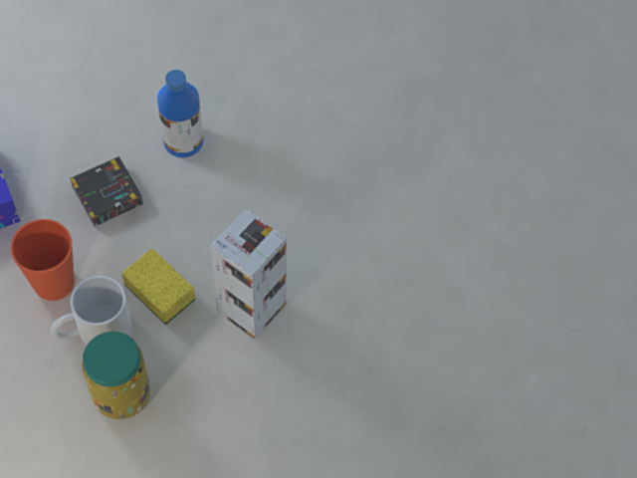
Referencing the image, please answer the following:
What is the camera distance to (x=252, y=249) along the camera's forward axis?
5.592 ft

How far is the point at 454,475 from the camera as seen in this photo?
5.820ft

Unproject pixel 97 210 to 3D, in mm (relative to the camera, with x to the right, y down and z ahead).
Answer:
(-331, -42, 1927)

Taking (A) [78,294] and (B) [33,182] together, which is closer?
(A) [78,294]

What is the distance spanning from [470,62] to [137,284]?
0.668 metres

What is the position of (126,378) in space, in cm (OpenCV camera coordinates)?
(-25.1, 18.3, 169.4)

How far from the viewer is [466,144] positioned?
203.3 cm

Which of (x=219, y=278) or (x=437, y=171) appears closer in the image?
(x=219, y=278)

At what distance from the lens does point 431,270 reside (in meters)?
1.925

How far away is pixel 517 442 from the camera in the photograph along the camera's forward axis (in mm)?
1799

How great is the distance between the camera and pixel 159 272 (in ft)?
6.129

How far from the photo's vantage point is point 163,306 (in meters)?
1.842

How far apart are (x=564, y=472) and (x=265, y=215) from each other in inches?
22.89

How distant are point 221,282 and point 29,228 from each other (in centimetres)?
28.7

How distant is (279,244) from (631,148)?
654mm

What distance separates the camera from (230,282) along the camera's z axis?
1.756 m

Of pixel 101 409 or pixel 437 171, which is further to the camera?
pixel 437 171
